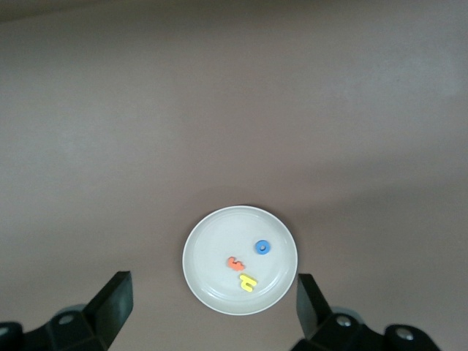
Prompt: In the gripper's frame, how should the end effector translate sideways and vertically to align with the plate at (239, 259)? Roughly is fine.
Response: Go 2 cm right and 13 cm down.

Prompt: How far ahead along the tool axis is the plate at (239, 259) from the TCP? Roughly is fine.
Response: 33 cm.

